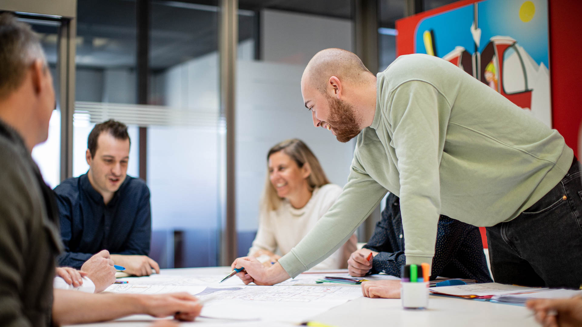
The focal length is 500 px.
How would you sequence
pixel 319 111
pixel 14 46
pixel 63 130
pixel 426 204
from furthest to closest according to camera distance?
pixel 63 130 > pixel 319 111 > pixel 426 204 > pixel 14 46

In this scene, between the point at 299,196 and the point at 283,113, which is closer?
the point at 299,196

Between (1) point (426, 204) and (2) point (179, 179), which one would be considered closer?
(1) point (426, 204)

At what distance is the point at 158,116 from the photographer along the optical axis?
13.1ft

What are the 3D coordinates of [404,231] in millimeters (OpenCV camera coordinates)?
(302, 180, 1326)

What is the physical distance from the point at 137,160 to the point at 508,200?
3.02m

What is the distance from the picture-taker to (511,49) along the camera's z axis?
3.04 metres

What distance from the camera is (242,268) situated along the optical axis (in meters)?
1.88

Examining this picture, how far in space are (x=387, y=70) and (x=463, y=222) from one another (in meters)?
0.80

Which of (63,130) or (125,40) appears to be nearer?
(63,130)

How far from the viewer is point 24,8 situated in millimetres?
2969

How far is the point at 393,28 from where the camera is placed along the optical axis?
14.9ft

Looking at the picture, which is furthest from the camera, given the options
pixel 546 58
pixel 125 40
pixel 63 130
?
pixel 125 40

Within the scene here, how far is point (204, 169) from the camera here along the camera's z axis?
413cm

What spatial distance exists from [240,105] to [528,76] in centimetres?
223

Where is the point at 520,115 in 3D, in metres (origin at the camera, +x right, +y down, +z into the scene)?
(0.70, -0.15, 1.53)

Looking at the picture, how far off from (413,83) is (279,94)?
3034 millimetres

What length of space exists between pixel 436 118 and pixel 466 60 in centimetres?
208

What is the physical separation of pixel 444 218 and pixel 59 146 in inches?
103

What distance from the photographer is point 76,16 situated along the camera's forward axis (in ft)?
10.9

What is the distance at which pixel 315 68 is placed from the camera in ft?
5.50

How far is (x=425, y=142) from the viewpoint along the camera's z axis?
1.36 m

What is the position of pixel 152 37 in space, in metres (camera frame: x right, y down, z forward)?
(-1.14, -1.04, 4.12)
